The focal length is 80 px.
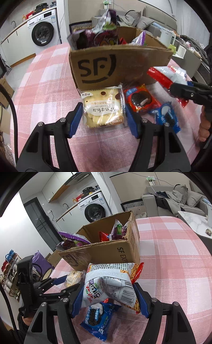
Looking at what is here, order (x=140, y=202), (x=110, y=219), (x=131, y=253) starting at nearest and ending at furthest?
(x=131, y=253)
(x=110, y=219)
(x=140, y=202)

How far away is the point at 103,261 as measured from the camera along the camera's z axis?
0.561 ft

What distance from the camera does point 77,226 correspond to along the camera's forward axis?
2.21 meters

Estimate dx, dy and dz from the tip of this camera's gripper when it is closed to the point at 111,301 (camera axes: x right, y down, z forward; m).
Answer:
(0.003, 0.045, 0.033)

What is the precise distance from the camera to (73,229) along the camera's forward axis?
2338mm

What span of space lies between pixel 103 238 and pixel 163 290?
0.20 metres

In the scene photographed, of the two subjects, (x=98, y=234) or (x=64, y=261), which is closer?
(x=98, y=234)

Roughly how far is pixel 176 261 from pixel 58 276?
47.6 cm

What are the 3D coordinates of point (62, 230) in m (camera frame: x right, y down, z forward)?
(-1.733, -1.221, 2.460)

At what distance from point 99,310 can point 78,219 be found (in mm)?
2432

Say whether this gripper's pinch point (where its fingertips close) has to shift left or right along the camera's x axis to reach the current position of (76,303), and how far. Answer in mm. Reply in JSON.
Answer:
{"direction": "left", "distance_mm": 36}

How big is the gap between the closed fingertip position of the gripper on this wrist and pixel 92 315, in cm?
7.5

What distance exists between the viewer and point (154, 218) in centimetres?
38.0

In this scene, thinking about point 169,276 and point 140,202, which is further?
point 140,202

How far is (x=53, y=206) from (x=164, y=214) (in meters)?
3.27

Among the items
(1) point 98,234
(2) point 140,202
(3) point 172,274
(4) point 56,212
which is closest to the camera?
(3) point 172,274

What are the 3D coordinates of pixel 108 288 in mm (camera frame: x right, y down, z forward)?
(-1, 31, 98)

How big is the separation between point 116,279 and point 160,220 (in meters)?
0.45

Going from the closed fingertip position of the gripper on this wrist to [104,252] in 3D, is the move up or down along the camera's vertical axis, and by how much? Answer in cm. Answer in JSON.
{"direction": "up", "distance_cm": 5.7}

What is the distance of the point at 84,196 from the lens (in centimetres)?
150.0

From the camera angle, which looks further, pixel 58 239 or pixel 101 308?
pixel 58 239

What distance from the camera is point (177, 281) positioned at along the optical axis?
133 mm

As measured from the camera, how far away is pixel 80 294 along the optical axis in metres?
0.09

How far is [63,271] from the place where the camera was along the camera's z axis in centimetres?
35.1

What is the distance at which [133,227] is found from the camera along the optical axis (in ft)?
0.56

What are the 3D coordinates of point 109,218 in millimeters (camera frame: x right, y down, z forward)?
(0, -155, 251)

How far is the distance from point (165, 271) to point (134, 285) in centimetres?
12.3
